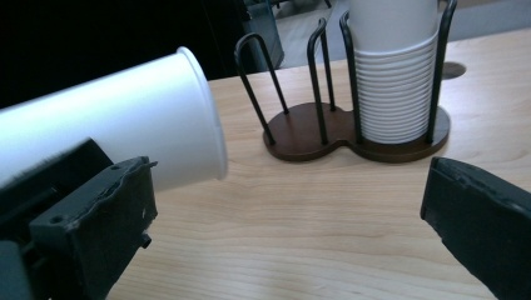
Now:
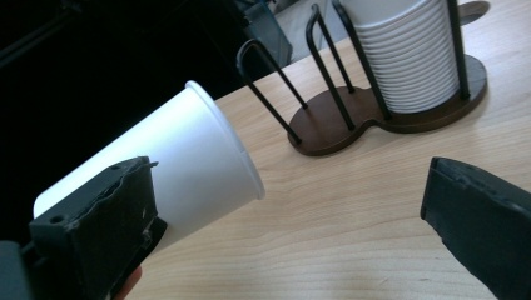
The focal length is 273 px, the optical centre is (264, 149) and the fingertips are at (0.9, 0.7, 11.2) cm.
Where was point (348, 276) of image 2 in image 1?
[289, 277]
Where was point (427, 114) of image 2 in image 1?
[394, 148]
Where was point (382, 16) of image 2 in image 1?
[380, 48]
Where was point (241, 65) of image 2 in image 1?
[238, 54]
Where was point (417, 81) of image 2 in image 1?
[394, 116]
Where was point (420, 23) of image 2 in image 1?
[410, 64]
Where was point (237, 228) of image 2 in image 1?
[191, 210]
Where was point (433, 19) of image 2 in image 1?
[422, 64]
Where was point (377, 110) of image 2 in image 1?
[352, 133]
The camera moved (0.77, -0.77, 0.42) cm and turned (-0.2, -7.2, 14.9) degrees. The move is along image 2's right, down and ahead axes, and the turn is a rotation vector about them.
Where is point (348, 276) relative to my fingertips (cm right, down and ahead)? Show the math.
In image 1: (289, 277)
Lens distortion: small
Without the rotation = (289, 277) rotated by (0.2, 7.2, -14.9) degrees = (357, 264)
Disparity in y = 264 − 276 = -12 px
Pixels from centre = 264 − 149 = 115 px
Depth = (focal length × move down − pixels from centre × move ahead) / disparity = (273 × (-0.77) − 115 × 0.42) / (-12) = (-210.21 − 48.3) / (-12) = -258.51 / (-12) = 21.5 cm
Right of the camera = (x − centre x) × depth / focal length = (348 − 264) × 21.5 / 273 = 6.6 cm
Down from the camera = (y − centre y) × depth / focal length = (276 − 149) × 21.5 / 273 = 10.0 cm
Offset = (right, down, depth) − fingertips = (6.6, 10.0, 21.5) − (0.9, 0.7, 11.2) = (5.7, 9.3, 10.3) cm
Is that point where the fingertips would close? no
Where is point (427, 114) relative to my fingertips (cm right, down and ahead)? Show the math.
In image 1: (394, 148)
Lens distortion: small
Without the rotation = (394, 148) rotated by (0.2, 7.2, -14.9) degrees = (433, 107)
Disparity in y = 107 − 114 = -7 px, too small to triangulate
Estimated depth ≈ 24.8 cm
Right of the camera = (x − centre x) × depth / focal length = (427 − 264) × 24.8 / 273 = 14.8 cm
Down from the camera = (y − centre y) × depth / focal length = (114 − 149) × 24.8 / 273 = -3.2 cm
Offset = (right, down, depth) − fingertips = (14.8, -3.2, 24.8) − (0.9, 0.7, 11.2) = (13.9, -3.9, 13.6) cm
Is that point where the fingertips would close? no
